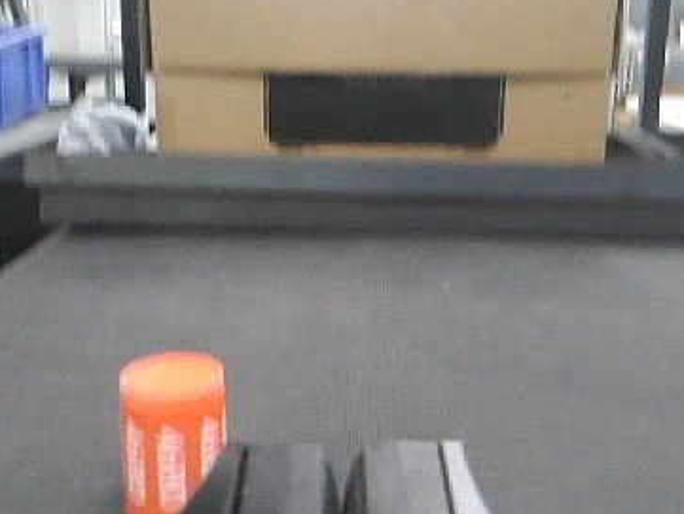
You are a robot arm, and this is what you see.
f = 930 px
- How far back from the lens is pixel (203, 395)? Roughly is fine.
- 397 millimeters.
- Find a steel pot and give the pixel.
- This image doesn't seem to have a steel pot in it.
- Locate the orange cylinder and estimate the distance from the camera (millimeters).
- (173, 446), 392 millimeters
